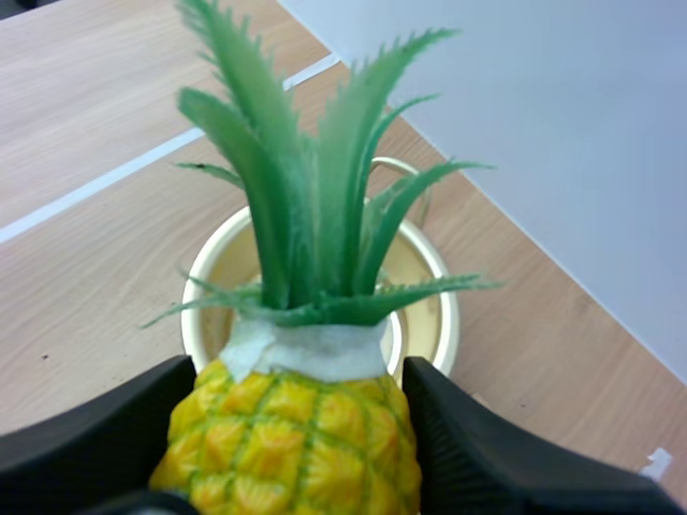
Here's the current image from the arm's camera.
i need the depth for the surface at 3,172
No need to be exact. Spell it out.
thirty-four centimetres

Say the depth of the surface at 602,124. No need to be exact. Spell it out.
twenty-six centimetres

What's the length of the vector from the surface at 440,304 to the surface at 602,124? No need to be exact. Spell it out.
sixteen centimetres

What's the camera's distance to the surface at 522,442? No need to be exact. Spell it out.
seven centimetres

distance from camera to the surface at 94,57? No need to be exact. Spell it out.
forty centimetres

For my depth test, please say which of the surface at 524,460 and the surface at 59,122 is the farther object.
the surface at 59,122

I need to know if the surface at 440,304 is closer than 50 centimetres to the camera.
yep

